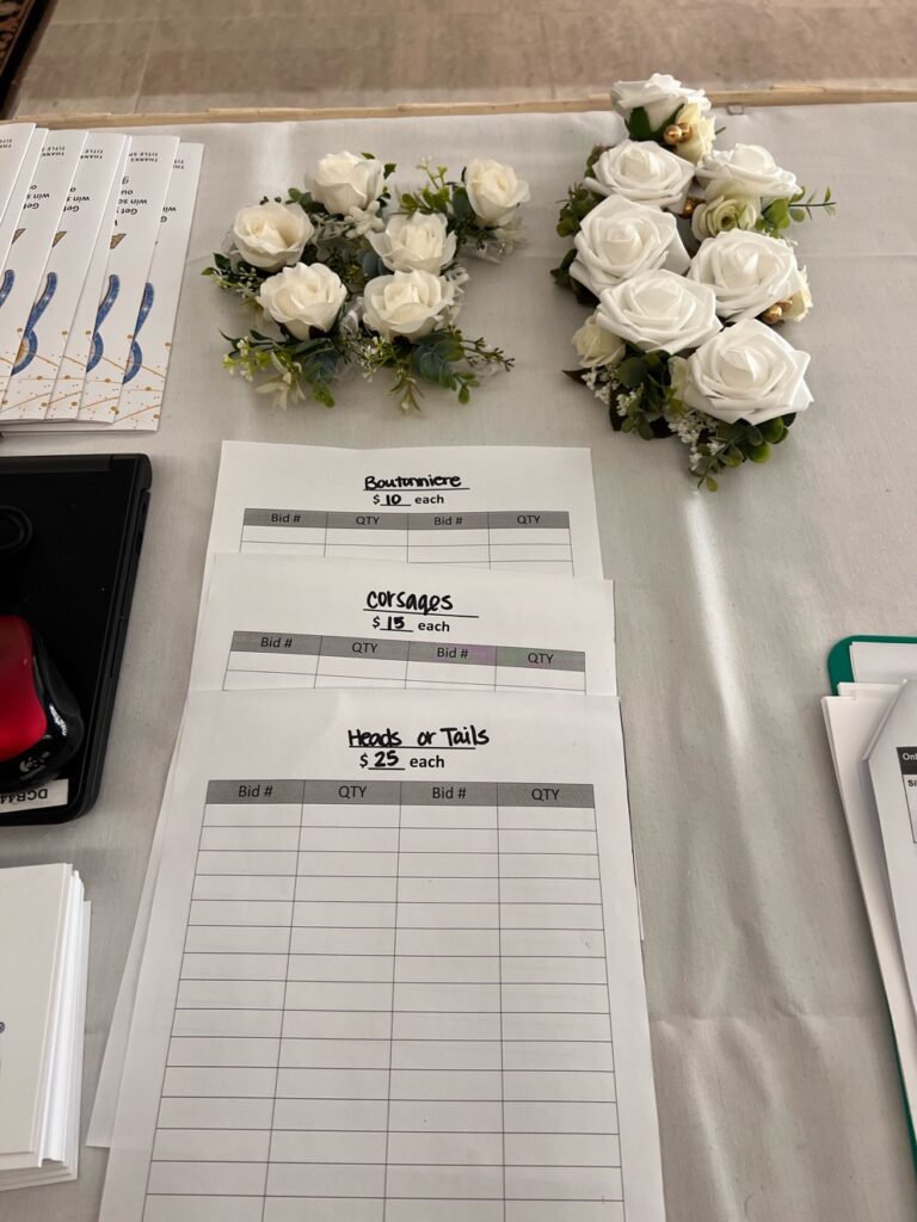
Determine whether the artificial white flower at (744, 375) is wider than 0.16 meters.
A) No B) Yes
A
please estimate depth for the white paper form at (377, 650)
A) 1.69 meters B) 0.30 meters C) 0.95 meters D) 0.54 meters
D
what is distance of the artificial white flower at (744, 375) to the camera
A) 1.13 meters B) 0.55 meters
B
For the log: distance between the white paper form at (377, 650) and the artificial white flower at (744, 375)?
A) 0.86 meters B) 0.22 meters C) 0.44 meters D) 1.68 meters
B
